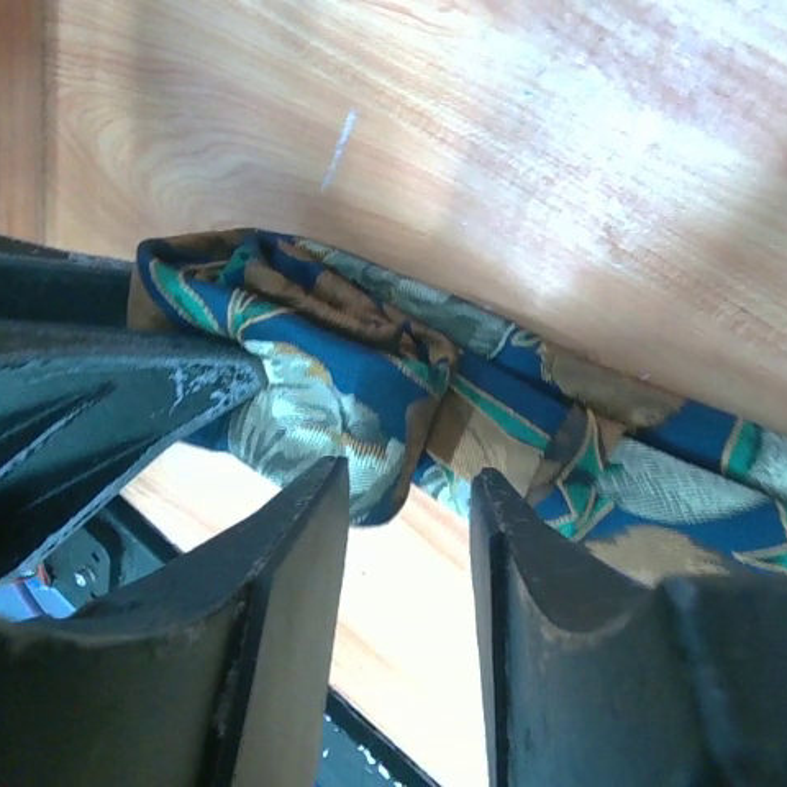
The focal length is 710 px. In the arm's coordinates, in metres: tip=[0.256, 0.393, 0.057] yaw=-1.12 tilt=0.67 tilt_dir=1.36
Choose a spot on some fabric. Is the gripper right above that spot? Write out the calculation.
Fabric: pixel (418, 389)
Going straight down, the gripper lands at: (464, 424)
Error right in the image ≈ -0.006 m
Error up in the image ≈ 0.012 m
Image right, in the arm's axes = (cos(yaw), sin(yaw)) = (cos(-1.12), sin(-1.12)) = (0.436, -0.900)
Image up, in the arm's axes = (-sin(yaw), cos(yaw)) = (0.900, 0.436)
Move = error right × image right + error up × image up = -0.006 × (0.436, -0.900) + 0.012 × (0.900, 0.436) = (0.008, 0.011) m
Goal = tip + move = (0.256, 0.393) + (0.008, 0.011) = (0.264, 0.404) m
Distance to move = √(0.008² + 0.011²) = 0.014 m
Lined up (within 0.02 m)? 0.014 < 0.02, so yes
